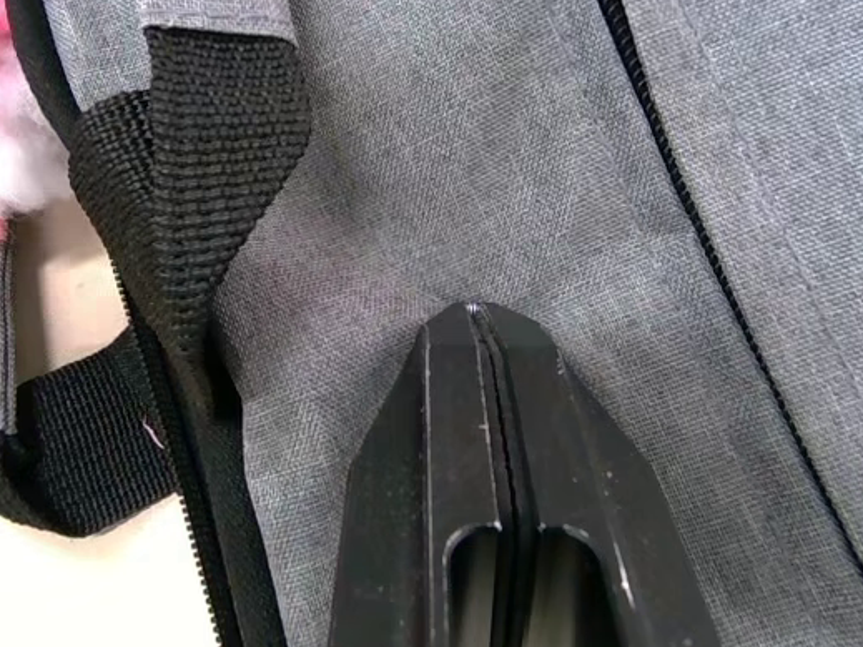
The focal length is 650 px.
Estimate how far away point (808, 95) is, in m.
0.085
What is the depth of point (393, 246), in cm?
10.2
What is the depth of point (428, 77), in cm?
10.0
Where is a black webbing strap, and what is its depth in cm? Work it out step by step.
Position in the image: (80, 464)
Endpoints: (30, 381), (105, 528)
Apparent size = √((105 − 30)² + (528 − 381)²) = 165 px
Actual size ≈ 3.1 cm
Distance from the camera = focal length × actual size / apparent size = 650 × 3.1 / 165 = 12.2 cm
